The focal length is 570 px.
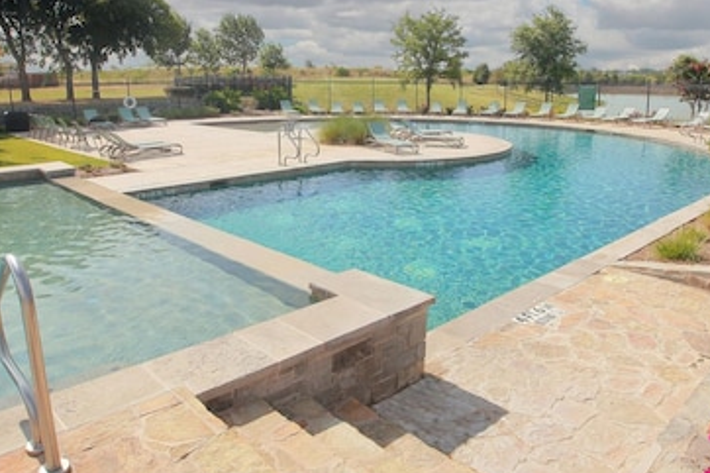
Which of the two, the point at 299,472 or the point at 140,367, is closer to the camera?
the point at 299,472

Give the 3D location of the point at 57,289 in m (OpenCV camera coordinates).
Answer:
(-2.94, 0.51, 5.70)

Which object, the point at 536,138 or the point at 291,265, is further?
the point at 536,138

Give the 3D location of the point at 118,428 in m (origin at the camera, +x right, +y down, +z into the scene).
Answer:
(-1.11, 0.90, 2.76)

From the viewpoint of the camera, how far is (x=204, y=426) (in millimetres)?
2786

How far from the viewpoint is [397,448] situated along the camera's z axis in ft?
11.0

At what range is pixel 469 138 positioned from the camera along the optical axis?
60.0ft

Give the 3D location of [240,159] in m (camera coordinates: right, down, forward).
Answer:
(-2.68, -1.81, 13.19)

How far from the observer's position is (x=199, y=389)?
3051mm

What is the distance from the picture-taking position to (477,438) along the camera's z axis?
3.65 metres

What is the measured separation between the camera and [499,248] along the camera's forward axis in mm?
7988

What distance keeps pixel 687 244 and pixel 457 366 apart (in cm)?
386

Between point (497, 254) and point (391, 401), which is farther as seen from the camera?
point (497, 254)

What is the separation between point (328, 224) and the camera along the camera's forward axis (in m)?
8.94

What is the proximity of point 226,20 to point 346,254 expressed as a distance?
75151 millimetres

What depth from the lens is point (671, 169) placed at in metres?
14.1

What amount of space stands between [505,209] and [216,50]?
72.1m

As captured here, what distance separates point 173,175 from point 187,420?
9.00 meters

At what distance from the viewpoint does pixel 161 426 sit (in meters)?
2.78

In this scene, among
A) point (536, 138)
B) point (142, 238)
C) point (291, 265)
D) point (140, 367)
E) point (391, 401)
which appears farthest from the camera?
point (536, 138)

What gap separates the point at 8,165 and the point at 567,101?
28.0 metres

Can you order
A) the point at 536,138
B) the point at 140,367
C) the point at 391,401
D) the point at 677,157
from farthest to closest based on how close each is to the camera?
the point at 536,138 > the point at 677,157 > the point at 391,401 > the point at 140,367

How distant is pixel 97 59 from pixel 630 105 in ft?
94.4
